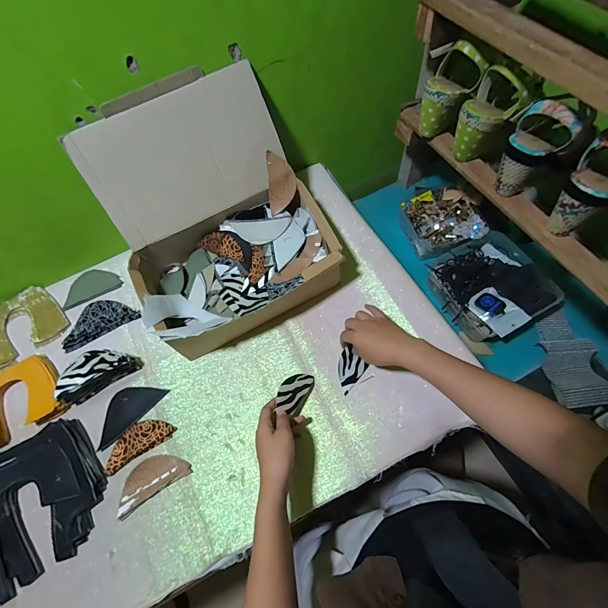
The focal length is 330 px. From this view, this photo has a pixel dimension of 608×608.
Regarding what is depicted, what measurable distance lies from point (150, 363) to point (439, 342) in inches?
20.14

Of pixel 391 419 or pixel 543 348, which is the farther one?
pixel 543 348

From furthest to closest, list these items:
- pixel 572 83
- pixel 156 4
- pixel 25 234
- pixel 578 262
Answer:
pixel 25 234 → pixel 578 262 → pixel 156 4 → pixel 572 83

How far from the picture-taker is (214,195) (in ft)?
1.915

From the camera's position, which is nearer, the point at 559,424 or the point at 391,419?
the point at 559,424

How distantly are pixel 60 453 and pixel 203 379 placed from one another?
0.762ft

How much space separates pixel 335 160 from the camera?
0.772 meters

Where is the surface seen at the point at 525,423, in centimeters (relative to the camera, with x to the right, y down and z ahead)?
(23.2, 12.5, 34.2)

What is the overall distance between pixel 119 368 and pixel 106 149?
1.147 ft

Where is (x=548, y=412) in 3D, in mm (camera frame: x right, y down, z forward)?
(248, 110, 332)

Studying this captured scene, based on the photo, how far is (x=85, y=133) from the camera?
0.486 metres

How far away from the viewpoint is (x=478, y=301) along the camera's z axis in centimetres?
65.0

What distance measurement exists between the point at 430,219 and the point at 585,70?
15.08 inches

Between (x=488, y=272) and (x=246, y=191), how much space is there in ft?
1.686

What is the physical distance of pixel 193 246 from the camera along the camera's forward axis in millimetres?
648

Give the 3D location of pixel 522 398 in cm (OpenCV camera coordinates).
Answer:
(23.6, 10.2, 35.4)

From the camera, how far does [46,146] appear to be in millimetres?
577

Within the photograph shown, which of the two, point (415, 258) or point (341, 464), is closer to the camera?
point (341, 464)

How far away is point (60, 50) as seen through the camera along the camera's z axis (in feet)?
1.368

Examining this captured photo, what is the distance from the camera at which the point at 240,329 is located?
0.576 meters

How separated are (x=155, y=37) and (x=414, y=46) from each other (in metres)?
0.454

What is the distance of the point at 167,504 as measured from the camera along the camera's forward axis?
493 mm

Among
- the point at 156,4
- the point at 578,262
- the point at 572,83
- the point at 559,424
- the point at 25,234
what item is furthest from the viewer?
the point at 25,234
